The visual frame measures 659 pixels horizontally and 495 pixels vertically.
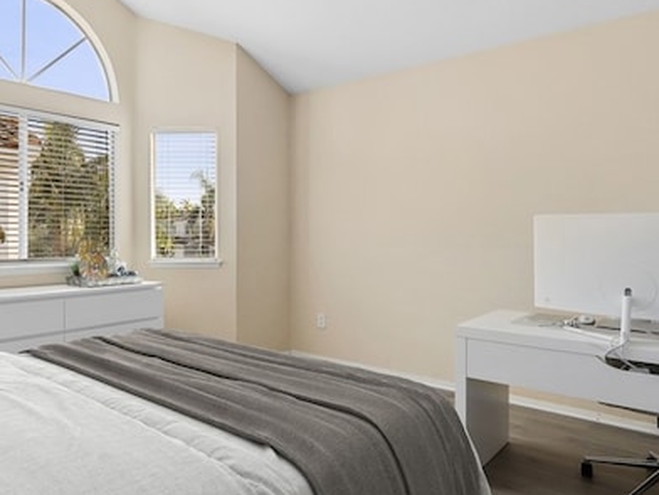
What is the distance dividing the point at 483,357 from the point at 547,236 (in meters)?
0.64

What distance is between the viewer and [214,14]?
3.84m

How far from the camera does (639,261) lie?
2.42 meters

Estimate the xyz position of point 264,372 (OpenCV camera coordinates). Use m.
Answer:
(-0.22, 0.41, 1.75)

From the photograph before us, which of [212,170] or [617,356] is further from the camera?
[212,170]

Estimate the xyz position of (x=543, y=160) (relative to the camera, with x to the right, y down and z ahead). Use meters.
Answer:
(1.33, -0.55, 3.54)

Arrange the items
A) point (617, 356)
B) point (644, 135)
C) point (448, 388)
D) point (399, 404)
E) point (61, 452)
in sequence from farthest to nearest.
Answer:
point (448, 388)
point (644, 135)
point (617, 356)
point (399, 404)
point (61, 452)

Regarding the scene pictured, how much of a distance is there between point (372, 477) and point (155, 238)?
11.0 ft

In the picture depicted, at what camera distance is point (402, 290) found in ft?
13.6

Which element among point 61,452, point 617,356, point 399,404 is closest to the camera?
point 61,452

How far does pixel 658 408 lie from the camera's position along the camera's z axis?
2.28m

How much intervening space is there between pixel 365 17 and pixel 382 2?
20cm

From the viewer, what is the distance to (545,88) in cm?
352

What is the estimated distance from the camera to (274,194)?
4.59 metres

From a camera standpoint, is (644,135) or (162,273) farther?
(162,273)

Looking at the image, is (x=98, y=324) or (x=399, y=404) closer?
(x=399, y=404)

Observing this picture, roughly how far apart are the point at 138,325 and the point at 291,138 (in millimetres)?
2140

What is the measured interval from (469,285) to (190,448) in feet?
9.71

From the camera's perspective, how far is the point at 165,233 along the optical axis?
4230 millimetres

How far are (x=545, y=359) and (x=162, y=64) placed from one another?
348cm

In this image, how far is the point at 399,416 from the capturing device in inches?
59.3

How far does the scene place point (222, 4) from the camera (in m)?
3.71

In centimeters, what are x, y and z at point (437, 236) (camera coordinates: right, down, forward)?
(75, -8, 394)
